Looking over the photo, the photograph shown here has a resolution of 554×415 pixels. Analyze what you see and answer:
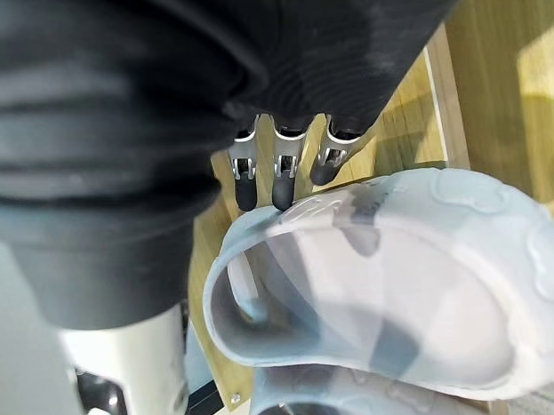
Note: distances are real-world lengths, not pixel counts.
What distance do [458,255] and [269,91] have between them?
96 millimetres

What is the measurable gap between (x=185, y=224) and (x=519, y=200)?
0.139 m

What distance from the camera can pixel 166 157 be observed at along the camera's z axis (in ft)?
0.154

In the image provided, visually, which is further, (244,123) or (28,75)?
(244,123)

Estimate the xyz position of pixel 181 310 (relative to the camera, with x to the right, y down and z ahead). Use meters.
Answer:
(-0.024, 0.026, 0.065)

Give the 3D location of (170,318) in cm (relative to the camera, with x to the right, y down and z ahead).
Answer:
(-2.5, 2.6, 6.1)

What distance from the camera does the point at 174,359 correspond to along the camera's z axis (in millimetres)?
65

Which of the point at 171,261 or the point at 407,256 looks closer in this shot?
the point at 171,261

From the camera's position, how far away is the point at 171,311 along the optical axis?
60 mm

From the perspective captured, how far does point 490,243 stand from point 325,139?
80mm

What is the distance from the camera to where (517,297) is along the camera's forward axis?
10.2 cm

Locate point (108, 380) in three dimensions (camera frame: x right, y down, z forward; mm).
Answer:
(-37, 38, 56)

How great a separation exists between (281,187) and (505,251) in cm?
10.8

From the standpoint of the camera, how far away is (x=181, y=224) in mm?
54

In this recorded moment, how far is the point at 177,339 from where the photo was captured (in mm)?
65

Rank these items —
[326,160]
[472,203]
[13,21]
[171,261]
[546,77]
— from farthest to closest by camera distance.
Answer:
[546,77] → [326,160] → [472,203] → [171,261] → [13,21]

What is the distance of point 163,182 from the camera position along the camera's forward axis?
49 millimetres

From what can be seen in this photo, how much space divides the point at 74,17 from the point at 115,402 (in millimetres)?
73

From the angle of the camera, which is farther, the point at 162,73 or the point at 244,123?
the point at 244,123

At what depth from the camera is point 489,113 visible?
19.5 cm

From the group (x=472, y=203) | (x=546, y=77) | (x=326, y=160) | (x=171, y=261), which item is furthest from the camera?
(x=546, y=77)

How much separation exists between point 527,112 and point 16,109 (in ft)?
0.859

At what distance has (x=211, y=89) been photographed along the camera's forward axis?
0.050m
